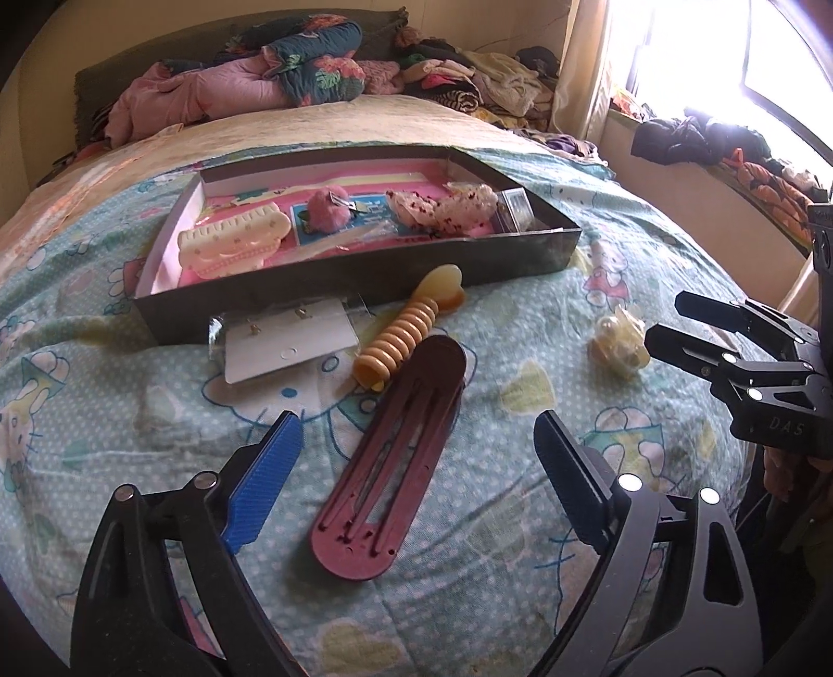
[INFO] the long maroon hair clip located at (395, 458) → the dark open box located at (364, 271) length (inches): 4
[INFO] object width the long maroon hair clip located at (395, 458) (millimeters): 32
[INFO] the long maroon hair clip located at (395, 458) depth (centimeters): 12
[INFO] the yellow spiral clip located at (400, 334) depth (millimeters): 150
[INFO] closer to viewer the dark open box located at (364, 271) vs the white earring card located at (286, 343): white earring card
